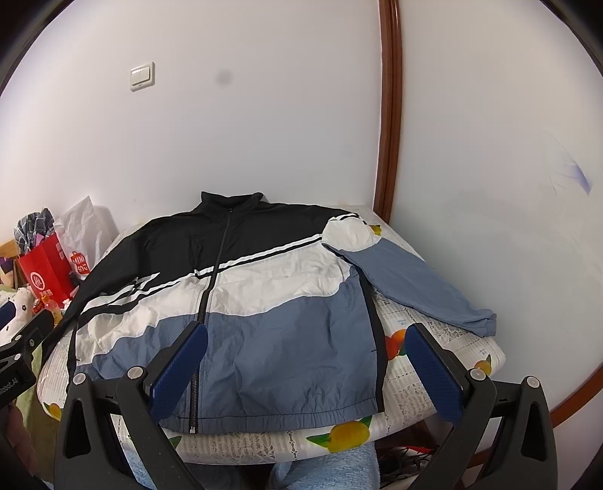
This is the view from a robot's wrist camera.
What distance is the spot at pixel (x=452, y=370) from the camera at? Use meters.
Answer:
0.064 meters
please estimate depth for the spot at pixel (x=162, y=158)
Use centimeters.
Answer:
60.1 centimeters
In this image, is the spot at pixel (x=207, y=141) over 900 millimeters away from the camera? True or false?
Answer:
false
